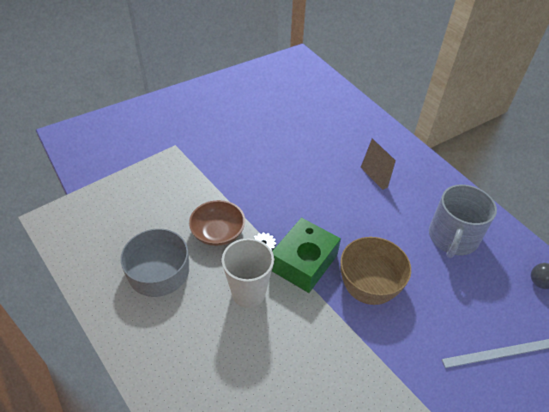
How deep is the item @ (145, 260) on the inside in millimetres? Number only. 34
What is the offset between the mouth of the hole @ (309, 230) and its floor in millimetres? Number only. 13
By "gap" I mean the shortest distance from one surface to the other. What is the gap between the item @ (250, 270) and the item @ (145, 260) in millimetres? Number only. 66
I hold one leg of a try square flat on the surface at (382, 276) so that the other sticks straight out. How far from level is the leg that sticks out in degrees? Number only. 90
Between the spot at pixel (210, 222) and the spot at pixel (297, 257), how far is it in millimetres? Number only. 173
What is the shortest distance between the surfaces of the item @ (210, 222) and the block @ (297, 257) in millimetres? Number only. 68
